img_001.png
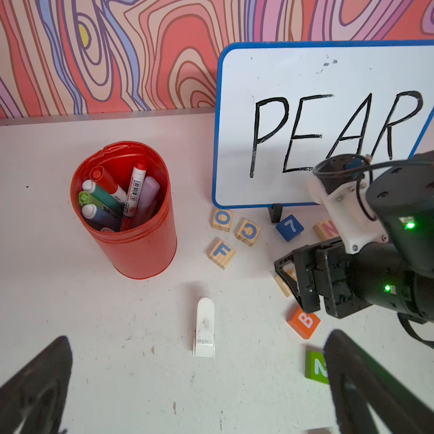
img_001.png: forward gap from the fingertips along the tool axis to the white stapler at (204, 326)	14 centimeters
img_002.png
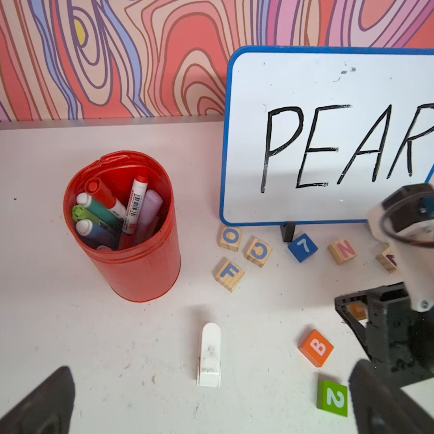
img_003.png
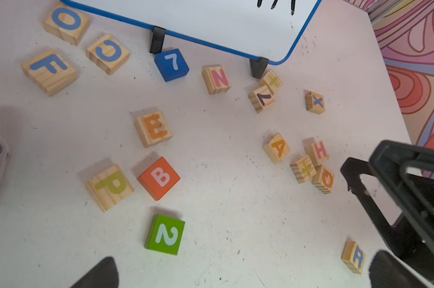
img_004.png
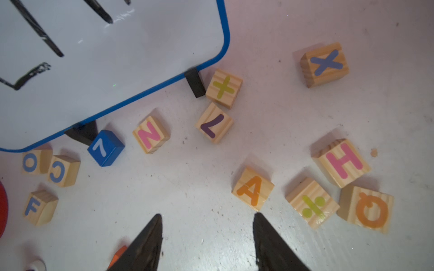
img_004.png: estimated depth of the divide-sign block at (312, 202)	14 centimeters
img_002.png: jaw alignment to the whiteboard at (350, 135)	19 centimeters to the right and 4 centimeters up
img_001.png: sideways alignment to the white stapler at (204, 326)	2 centimeters to the right
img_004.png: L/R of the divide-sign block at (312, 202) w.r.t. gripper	right
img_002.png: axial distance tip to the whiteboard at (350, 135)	29 centimeters
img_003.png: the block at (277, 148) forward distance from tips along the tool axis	23 centimeters
